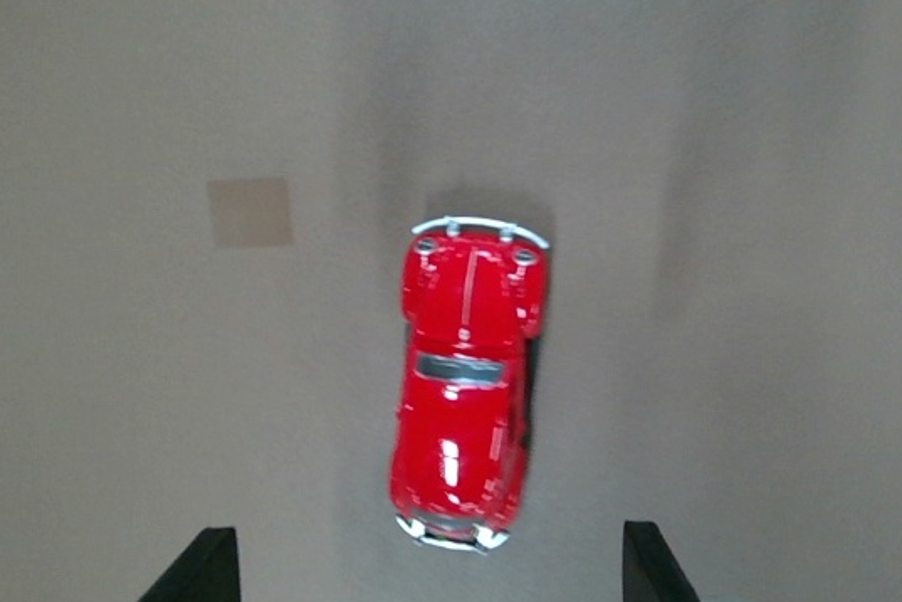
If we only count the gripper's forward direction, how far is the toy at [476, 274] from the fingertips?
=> ~3.8cm.
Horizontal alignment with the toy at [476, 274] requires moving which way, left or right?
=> Right.
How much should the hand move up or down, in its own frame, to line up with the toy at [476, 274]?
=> 6.4cm up.
